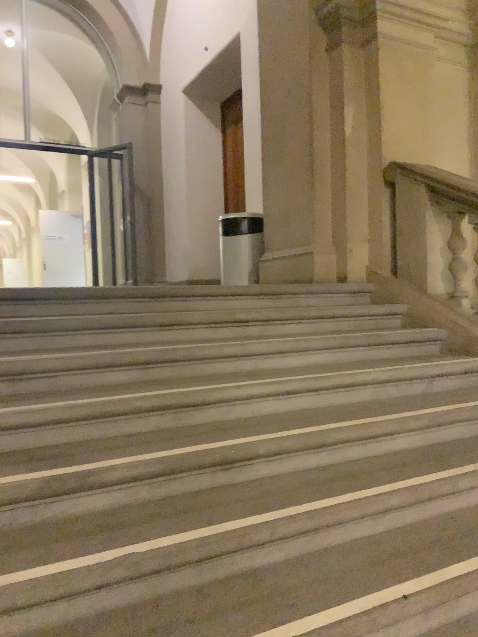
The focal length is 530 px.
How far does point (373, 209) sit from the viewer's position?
384 centimetres

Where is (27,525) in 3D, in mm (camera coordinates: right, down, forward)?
(-629, 638, 1585)

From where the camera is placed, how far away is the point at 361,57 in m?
3.84

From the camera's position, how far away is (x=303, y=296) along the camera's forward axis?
3463mm

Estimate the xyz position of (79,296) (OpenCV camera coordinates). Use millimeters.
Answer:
(-877, -86, 2939)

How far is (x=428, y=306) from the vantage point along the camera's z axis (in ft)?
11.1

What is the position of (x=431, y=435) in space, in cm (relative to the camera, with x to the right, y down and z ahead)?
(87, 56, 239)

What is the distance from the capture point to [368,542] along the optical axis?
1.78 metres

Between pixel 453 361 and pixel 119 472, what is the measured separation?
212cm

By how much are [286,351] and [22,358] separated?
1318 millimetres

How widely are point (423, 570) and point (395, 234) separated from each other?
257 centimetres

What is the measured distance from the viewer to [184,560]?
1.52 m

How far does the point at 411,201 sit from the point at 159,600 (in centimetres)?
300

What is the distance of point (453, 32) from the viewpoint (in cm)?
418

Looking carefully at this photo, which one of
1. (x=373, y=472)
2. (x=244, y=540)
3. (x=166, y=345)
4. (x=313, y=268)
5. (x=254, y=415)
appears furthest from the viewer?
(x=313, y=268)

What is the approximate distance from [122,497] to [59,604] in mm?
394

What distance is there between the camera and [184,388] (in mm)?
2338

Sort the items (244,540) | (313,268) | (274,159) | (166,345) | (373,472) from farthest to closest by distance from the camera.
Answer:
(274,159) → (313,268) → (166,345) → (373,472) → (244,540)

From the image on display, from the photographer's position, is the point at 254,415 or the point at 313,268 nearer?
the point at 254,415

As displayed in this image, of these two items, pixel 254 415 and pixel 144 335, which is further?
pixel 144 335

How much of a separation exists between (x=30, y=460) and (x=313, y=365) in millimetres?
1470

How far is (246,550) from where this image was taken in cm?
167
